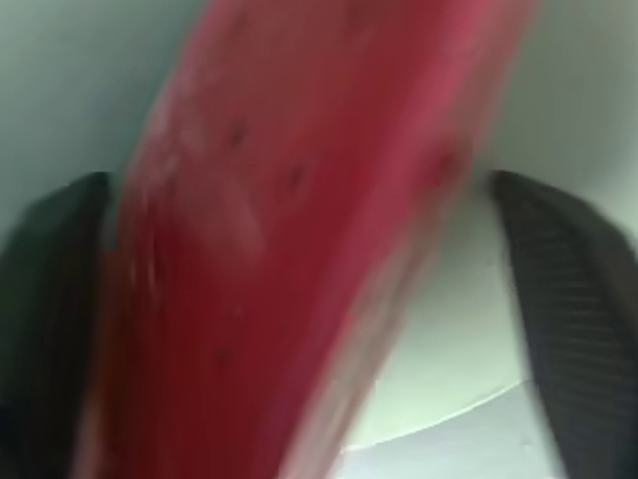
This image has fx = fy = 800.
Estimate the distance from the camera to the point at (479, 338). Tell me briefly.
Its depth is about 146 mm.
Estimate the distance from the camera to the point at (29, 172). Tell me briefly.
Its depth is about 125 mm.
Estimate the distance from the camera to the point at (245, 405). Tell me briefly.
Its depth is about 97 mm.
Estimate the distance from the camera to the point at (600, 96). Tell me briefly.
Its depth is about 133 mm.
Estimate the distance from the camera to the point at (245, 415). Tell me briefly.
Its depth is about 97 mm.
Estimate the distance from the camera to the point at (616, 85). Tell me briefly.
Its depth is about 133 mm.
In three-dimensional space, how far apart are the point at (29, 172) and the point at (600, 96)? Tell me briefly.
They're about 94 mm apart.
how about the point at (136, 132), is it farther than 90 mm from the camera
Write 1 for yes and 0 for no.
1
